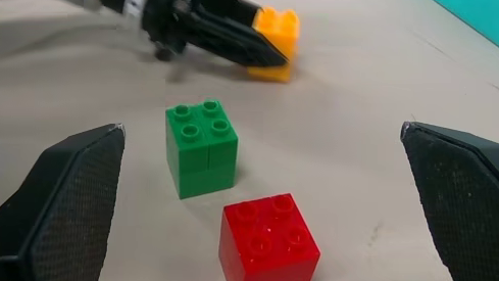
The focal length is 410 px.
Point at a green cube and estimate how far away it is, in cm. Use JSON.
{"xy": [202, 138], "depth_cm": 19.2}
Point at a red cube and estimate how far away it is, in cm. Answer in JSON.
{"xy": [269, 253], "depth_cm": 14.6}
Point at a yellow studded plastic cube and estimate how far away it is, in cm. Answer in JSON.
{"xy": [279, 26], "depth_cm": 28.0}
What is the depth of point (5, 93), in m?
0.26
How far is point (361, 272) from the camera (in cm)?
17.9
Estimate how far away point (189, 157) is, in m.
0.19
